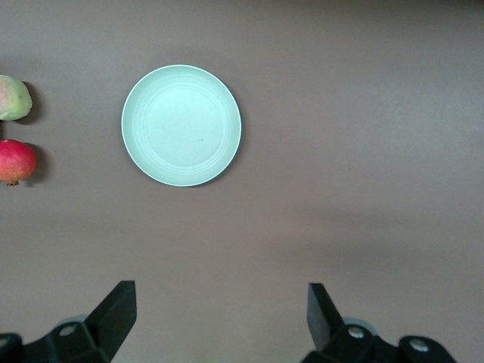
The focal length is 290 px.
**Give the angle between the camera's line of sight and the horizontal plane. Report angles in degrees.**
82

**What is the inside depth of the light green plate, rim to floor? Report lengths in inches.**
0.7

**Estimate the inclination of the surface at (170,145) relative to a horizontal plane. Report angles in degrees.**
1

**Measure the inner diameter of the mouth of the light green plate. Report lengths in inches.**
8.4

